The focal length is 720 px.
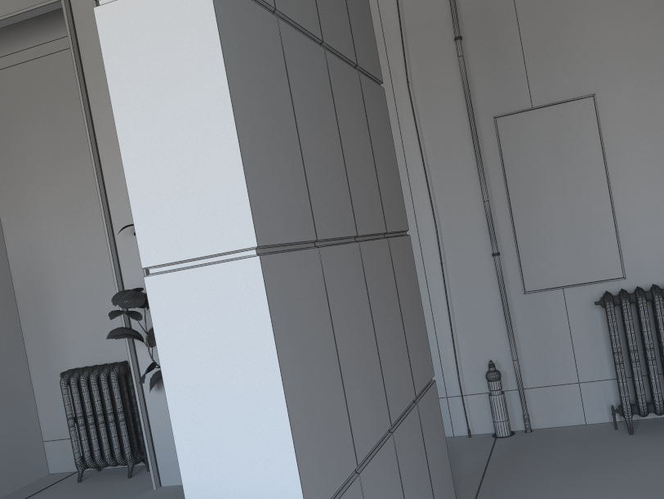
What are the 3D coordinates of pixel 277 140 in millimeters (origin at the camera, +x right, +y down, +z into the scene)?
(-177, -353, 2369)

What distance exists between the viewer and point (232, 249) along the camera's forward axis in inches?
83.0

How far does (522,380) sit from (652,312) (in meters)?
1.05

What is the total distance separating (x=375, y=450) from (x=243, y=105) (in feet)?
4.71

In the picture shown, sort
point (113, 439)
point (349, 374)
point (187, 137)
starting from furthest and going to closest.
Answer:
1. point (113, 439)
2. point (349, 374)
3. point (187, 137)

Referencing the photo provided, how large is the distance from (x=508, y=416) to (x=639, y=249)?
1.54m

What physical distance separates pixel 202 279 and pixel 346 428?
2.57 ft

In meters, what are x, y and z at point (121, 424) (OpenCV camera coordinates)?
(-1.79, 1.49, 6.14)

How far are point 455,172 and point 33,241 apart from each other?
3930mm

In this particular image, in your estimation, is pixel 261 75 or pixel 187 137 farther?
pixel 261 75

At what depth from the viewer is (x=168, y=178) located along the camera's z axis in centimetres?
216

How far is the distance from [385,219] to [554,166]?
2220 millimetres

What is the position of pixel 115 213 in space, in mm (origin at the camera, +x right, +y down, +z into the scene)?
(-1688, -282, 5702)

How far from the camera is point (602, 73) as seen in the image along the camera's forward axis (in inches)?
202

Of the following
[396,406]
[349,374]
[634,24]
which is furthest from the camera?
[634,24]

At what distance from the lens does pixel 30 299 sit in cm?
679

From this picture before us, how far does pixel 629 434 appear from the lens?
4.86 meters

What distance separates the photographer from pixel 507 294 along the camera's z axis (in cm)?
541

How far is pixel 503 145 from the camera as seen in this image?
5.36m

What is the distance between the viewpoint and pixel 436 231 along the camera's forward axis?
18.0ft

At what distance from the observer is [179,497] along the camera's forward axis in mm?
5305

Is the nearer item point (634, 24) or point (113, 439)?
point (634, 24)

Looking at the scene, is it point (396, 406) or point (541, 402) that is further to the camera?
point (541, 402)
